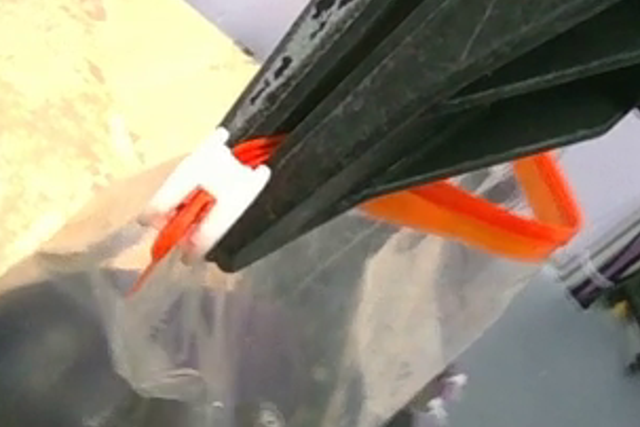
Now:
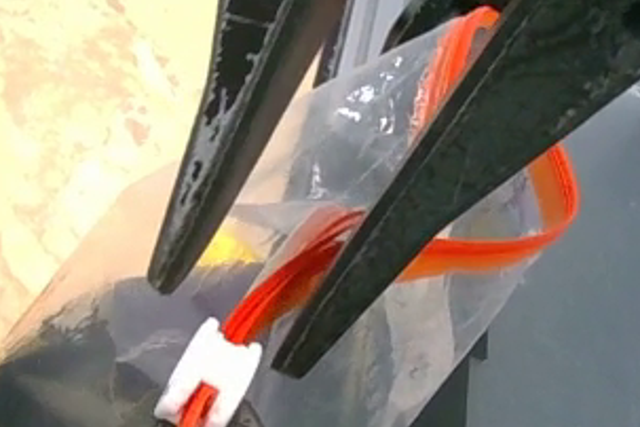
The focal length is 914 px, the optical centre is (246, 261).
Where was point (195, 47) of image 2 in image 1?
[164, 134]
